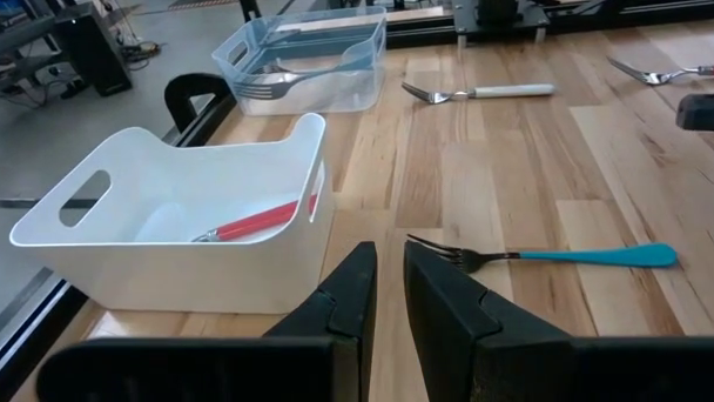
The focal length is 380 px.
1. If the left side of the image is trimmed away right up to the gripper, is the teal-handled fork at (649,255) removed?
no
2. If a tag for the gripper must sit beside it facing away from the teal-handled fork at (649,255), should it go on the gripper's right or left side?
left
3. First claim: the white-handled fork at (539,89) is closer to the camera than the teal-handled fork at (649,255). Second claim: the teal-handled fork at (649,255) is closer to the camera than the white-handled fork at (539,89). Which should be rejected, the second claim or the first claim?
the first claim
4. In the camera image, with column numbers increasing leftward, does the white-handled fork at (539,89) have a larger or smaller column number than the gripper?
smaller
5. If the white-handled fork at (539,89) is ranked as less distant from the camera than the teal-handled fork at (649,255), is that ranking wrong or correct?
wrong
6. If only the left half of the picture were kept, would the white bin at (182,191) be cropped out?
no
